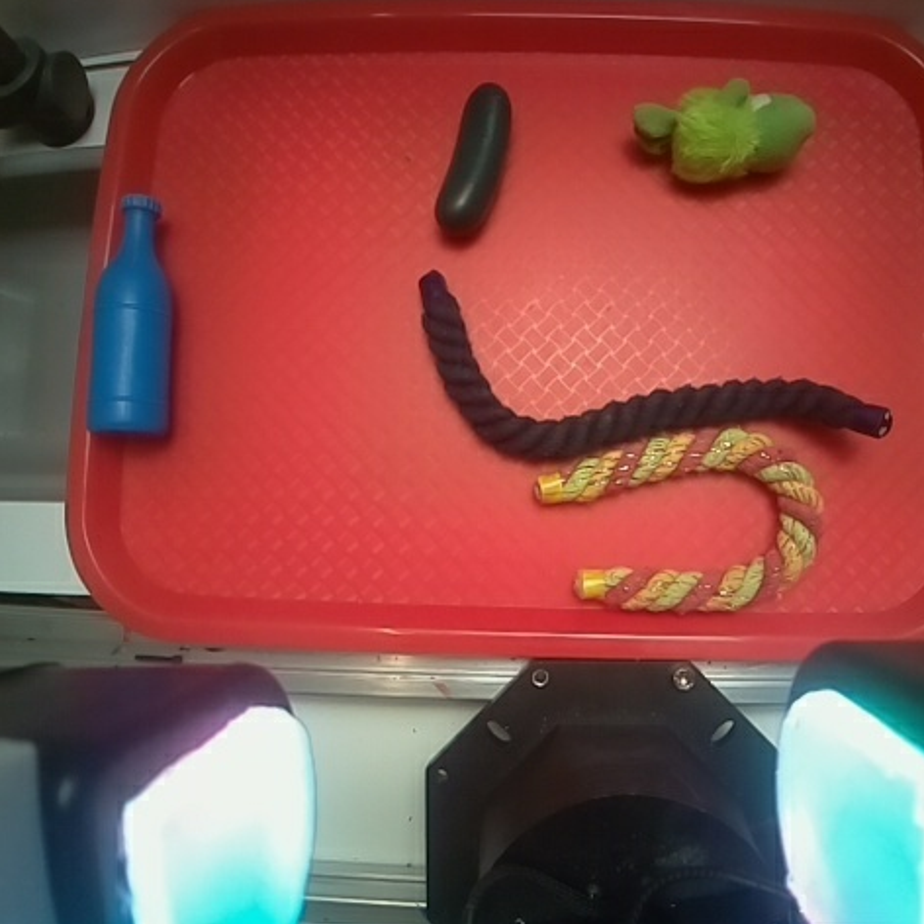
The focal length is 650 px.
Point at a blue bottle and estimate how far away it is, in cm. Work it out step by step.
Position in the image: (132, 318)
Opposite edges: (95, 313), (172, 315)
Apparent size = sqrt((172 - 95)**2 + (315 - 313)**2) = 77 px
Physical size ~ 3.2 cm
Distance from the camera = focal length * physical size / apparent size = 650 * 3.2 / 77 = 27.0 cm
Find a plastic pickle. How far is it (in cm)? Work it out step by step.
Position in the image: (472, 161)
Opposite edges: (454, 238), (500, 86)
Apparent size = sqrt((500 - 454)**2 + (238 - 86)**2) = 159 px
Physical size ~ 7.4 cm
Distance from the camera = focal length * physical size / apparent size = 650 * 7.4 / 159 = 30.3 cm
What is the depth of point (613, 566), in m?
0.285
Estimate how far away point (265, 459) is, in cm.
29.4
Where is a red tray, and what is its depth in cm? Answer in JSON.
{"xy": [515, 625], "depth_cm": 27.5}
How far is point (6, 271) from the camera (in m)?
0.311
